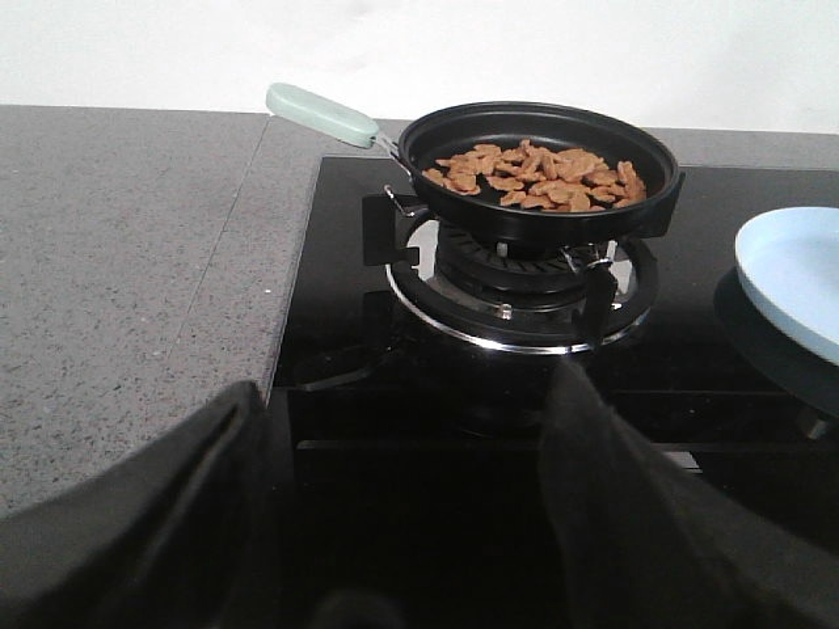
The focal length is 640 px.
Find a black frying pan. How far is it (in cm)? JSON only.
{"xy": [447, 131], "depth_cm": 44.3}
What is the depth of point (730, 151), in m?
0.633
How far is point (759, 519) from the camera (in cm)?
7.5
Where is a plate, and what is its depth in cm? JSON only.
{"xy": [788, 245], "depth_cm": 45.2}
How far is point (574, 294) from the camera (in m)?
0.387
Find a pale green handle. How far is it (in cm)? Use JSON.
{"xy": [292, 104], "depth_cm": 35.7}
